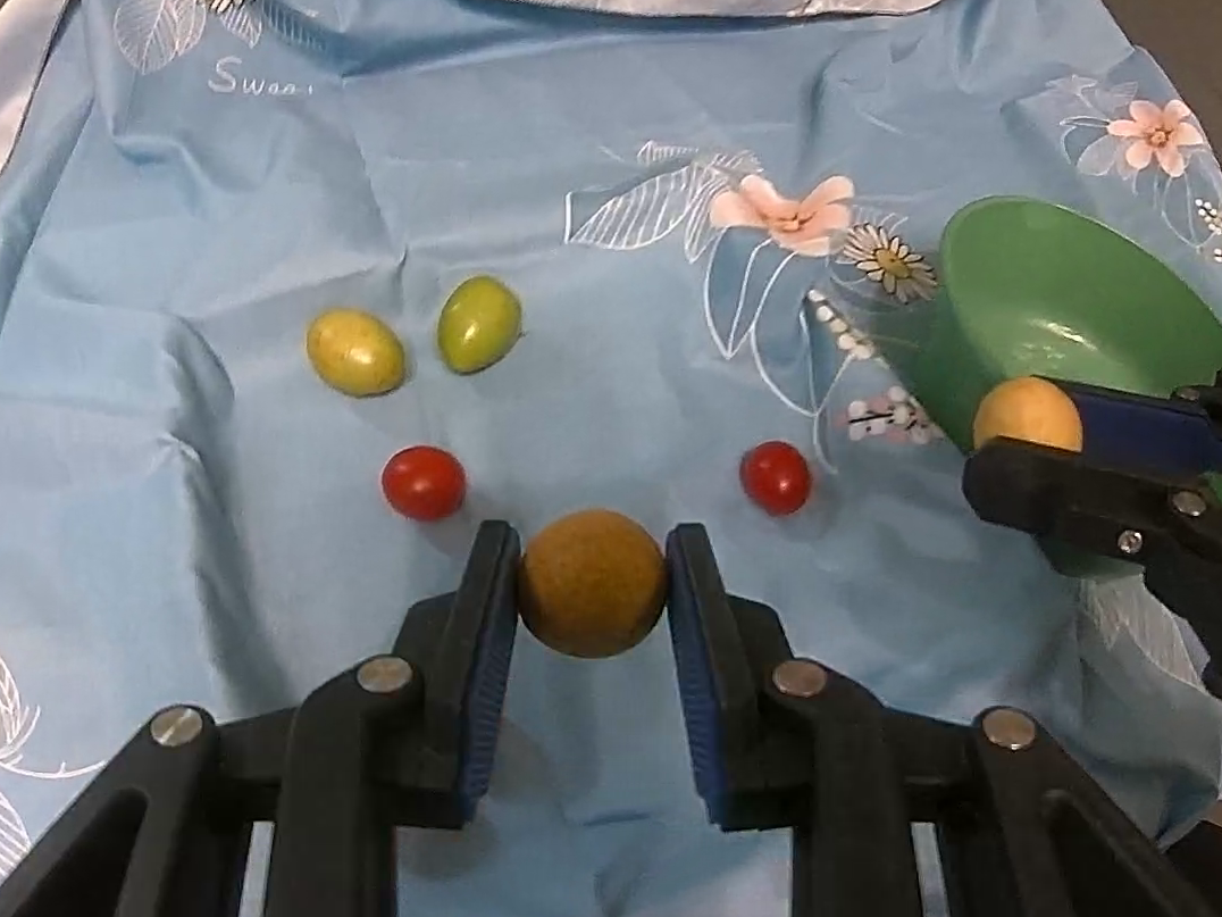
(1) Which direction, right or left as seen by the camera, moves the cherry tomato at (425,480) horizontally farther from the tan round fruit at (1024,408)?
A) left
B) right
Solution: A) left
(2) A tray lid slides in from the camera's right side. Which is hidden first: the tan round fruit at (1024,408) or the cherry tomato at (425,480)?
A) the tan round fruit
B) the cherry tomato
Solution: A) the tan round fruit
(3) If the image were flipped top to bottom before planning, on which side, left or right, would the flowered blue cloth at (72,490) appear?
A) right
B) left
Solution: B) left
